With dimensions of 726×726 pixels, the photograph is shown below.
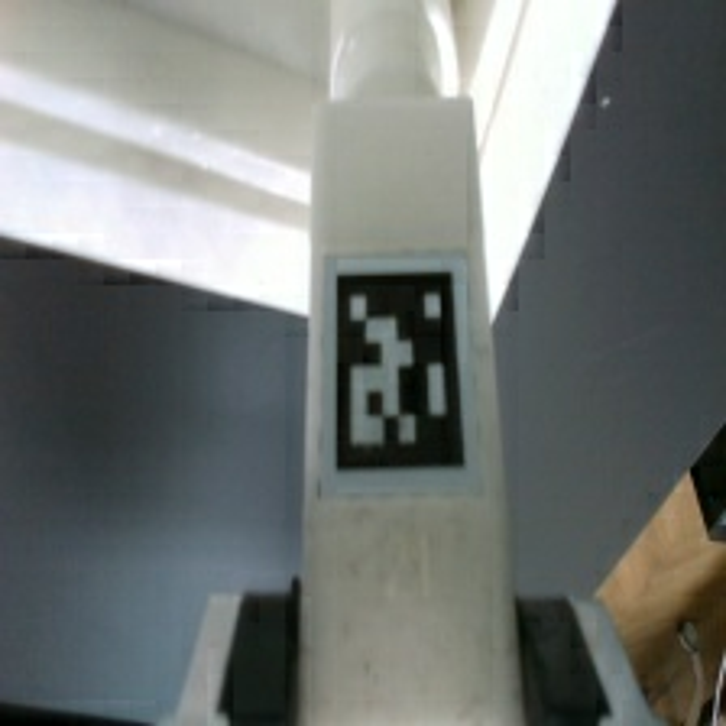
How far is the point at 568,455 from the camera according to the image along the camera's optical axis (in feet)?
0.840

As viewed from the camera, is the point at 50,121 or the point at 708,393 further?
the point at 708,393

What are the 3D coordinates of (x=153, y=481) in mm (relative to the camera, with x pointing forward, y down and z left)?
(252, 34, 105)

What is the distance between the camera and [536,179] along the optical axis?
5.65 inches

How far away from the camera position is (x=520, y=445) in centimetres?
25.1

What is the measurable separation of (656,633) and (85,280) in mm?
2392

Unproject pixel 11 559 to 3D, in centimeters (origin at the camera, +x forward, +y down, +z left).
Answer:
(28.0, 6.2, 19.5)

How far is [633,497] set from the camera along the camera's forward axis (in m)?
0.276

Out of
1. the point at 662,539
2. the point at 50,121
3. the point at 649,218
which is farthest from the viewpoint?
the point at 662,539

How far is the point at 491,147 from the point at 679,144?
0.082m

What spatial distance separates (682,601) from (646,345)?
7.046 feet

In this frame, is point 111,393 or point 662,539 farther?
point 662,539

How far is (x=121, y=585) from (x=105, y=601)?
0.018 metres

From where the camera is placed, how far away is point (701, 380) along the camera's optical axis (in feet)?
0.767

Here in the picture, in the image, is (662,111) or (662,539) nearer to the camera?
(662,111)

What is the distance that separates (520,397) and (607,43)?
0.328 ft

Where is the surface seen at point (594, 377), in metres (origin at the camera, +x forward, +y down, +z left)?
(0.229, 0.005, -0.101)

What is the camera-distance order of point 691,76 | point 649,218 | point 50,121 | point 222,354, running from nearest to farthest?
point 50,121, point 691,76, point 649,218, point 222,354

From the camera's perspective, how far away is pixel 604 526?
289mm

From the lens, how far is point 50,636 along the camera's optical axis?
326 millimetres

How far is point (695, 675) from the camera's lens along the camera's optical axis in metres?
2.169

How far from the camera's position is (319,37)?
0.489 feet

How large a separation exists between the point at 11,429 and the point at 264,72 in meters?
0.166
